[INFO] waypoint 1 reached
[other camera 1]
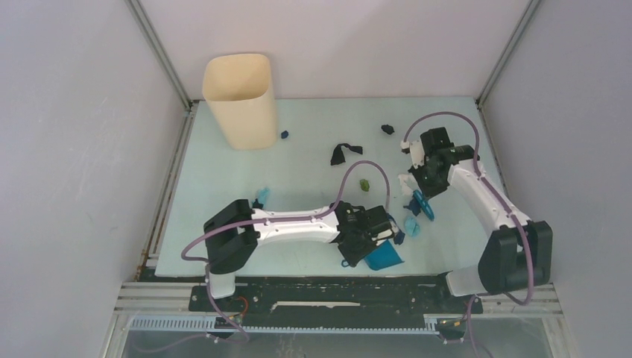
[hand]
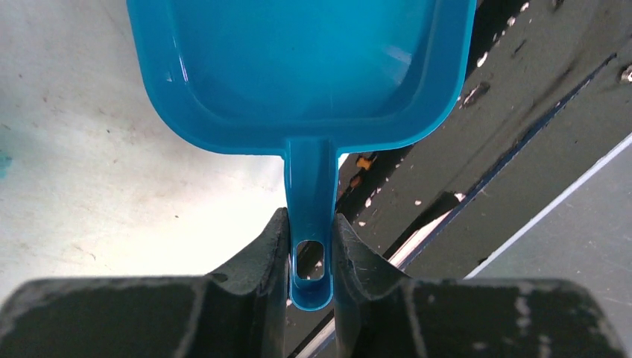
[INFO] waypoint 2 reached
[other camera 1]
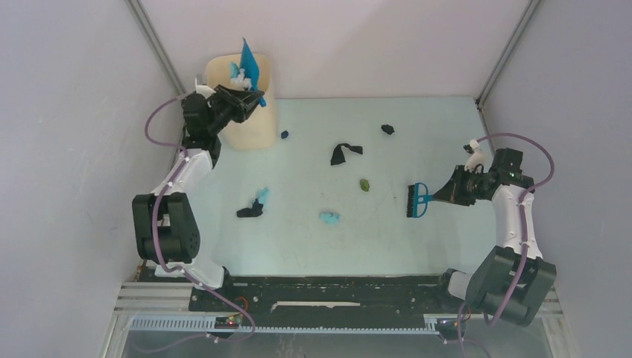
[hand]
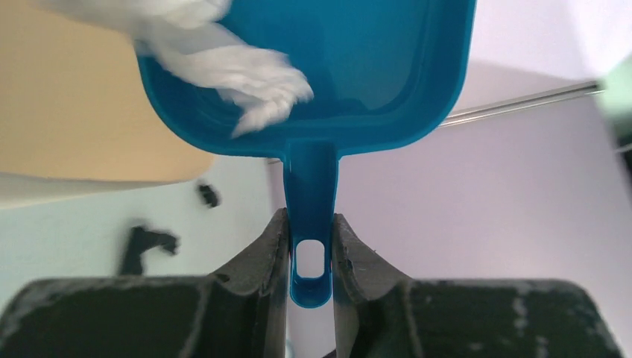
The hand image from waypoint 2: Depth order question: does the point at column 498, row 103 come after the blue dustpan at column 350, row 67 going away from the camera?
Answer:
yes
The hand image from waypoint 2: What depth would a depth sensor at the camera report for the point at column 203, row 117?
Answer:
Looks like 127mm.
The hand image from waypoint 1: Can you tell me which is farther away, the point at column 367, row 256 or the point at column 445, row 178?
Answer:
The point at column 445, row 178 is the more distant one.
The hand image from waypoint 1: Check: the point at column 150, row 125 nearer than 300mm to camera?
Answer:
yes
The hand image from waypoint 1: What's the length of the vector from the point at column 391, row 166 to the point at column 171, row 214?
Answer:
roughly 136mm
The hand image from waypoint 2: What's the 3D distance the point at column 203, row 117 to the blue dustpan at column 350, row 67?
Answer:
The distance is about 63mm.
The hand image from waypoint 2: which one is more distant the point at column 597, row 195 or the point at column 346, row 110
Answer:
The point at column 597, row 195 lies farther out.
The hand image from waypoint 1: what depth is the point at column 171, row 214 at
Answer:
Somewhere near 193mm.
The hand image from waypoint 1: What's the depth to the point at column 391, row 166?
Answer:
Close to 192mm.
